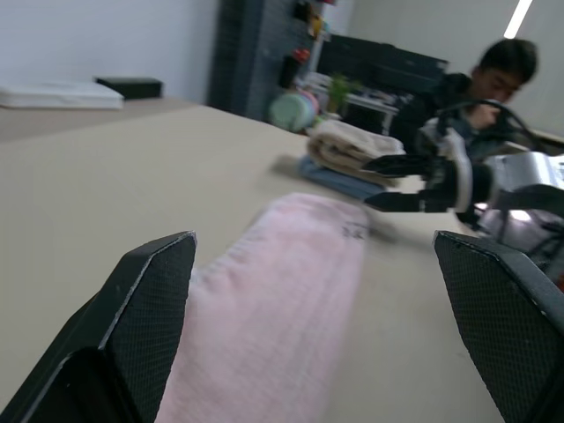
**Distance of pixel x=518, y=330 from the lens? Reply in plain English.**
Along the camera's viewing axis, pixel x=518, y=330 is 0.07 metres out.

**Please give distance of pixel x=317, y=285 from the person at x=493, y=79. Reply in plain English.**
The distance from pixel x=317, y=285 to the person at x=493, y=79 is 1.23 metres.

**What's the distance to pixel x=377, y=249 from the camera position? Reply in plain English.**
The distance from the camera to pixel x=377, y=249 is 0.38 metres.

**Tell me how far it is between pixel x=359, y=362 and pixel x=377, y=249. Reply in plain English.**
distance from pixel x=359, y=362 to pixel x=377, y=249 is roughly 0.17 metres

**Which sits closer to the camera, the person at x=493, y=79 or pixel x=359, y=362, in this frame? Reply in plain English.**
Depth-wise, of the person at x=493, y=79 and pixel x=359, y=362, the nearer is pixel x=359, y=362.

